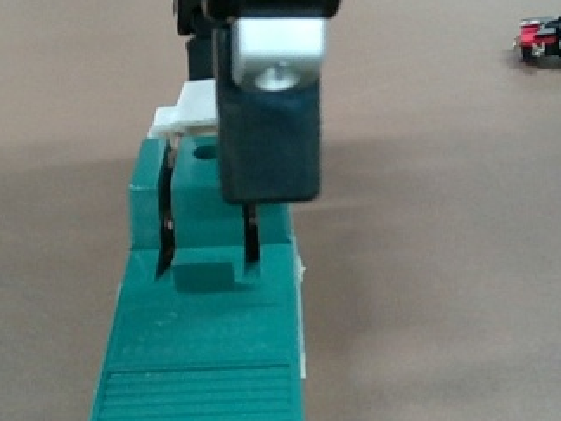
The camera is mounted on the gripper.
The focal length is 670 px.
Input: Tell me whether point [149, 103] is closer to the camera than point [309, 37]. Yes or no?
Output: No.
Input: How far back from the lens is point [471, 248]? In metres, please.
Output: Approx. 0.220 meters.
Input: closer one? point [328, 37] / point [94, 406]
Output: Point [94, 406].
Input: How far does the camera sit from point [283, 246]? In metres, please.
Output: Approx. 0.172 meters.
